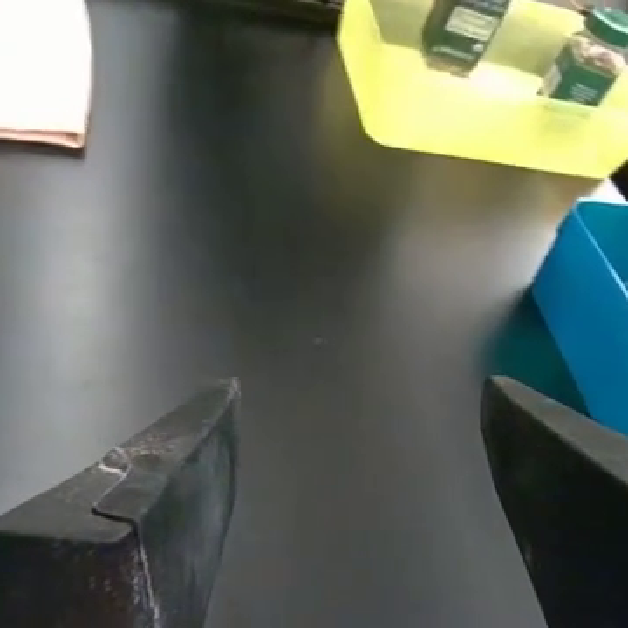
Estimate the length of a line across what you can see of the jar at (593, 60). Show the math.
Actual size ≈ 4.8 cm
Edges: (568, 43), (616, 76)
Apparent size = sqrt((616 - 568)^2 + (76 - 43)^2) = 58 px
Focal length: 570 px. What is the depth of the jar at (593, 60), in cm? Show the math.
Distance = focal length * actual size / apparent size = 570 * 4.8 / 58 = 47.2 cm
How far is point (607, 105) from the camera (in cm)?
49.9
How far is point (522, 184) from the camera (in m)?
0.468
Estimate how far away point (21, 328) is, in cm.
26.8
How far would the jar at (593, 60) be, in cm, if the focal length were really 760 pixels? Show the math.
Distance = focal length * actual size / apparent size = 760 * 4.8 / 58 = 62.9 cm
